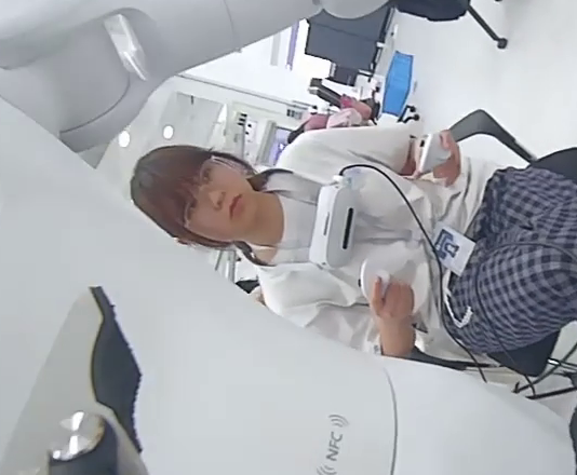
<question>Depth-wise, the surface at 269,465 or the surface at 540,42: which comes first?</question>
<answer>surface at 269,465</answer>
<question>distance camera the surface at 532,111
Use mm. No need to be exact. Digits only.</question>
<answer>2131</answer>
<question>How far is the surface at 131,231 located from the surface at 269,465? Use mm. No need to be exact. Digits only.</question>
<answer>155</answer>
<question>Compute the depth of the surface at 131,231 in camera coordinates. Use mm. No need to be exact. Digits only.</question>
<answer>318</answer>
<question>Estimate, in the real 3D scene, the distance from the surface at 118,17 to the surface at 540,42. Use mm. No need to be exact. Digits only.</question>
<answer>2231</answer>
